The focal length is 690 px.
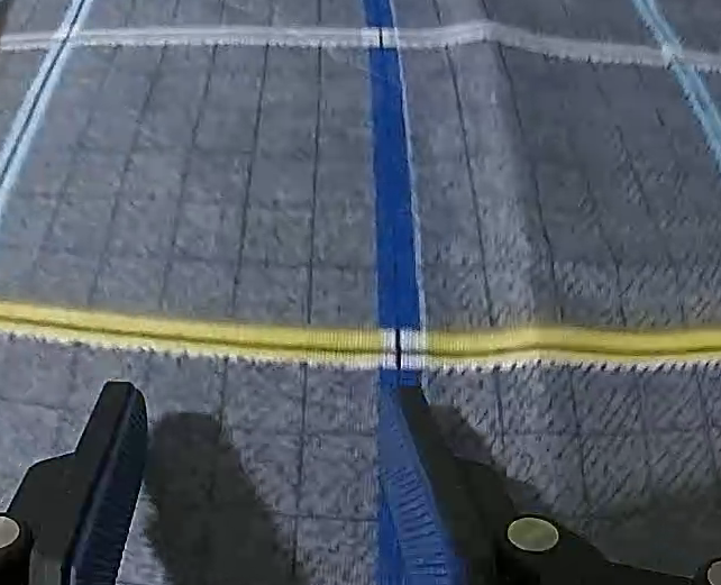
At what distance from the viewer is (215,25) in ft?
0.682

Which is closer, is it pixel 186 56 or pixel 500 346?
pixel 500 346

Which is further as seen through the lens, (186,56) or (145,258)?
(186,56)

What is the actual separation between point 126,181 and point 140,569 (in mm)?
98

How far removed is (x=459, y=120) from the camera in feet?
0.606

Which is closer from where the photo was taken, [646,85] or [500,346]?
[500,346]

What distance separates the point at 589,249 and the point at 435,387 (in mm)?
54

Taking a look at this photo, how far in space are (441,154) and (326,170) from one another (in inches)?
1.21

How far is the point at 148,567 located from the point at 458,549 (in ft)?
0.207

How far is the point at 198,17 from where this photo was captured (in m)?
0.211

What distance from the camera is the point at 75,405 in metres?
0.133

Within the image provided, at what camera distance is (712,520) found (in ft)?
0.408

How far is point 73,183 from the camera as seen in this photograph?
168mm

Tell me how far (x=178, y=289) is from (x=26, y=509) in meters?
0.077

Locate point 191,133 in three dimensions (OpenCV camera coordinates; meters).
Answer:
(-0.045, -0.043, 0.179)

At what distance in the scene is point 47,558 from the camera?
0.072 meters

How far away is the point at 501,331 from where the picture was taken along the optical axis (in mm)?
148

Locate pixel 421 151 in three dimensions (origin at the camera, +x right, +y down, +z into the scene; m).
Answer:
(0.016, -0.036, 0.178)

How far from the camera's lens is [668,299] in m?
0.154

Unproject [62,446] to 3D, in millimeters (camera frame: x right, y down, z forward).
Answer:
(-59, 32, 128)

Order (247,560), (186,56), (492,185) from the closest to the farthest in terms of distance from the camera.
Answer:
1. (247,560)
2. (492,185)
3. (186,56)

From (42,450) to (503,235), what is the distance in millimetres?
114

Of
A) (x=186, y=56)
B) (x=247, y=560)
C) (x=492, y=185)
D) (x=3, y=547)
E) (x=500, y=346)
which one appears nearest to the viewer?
(x=3, y=547)
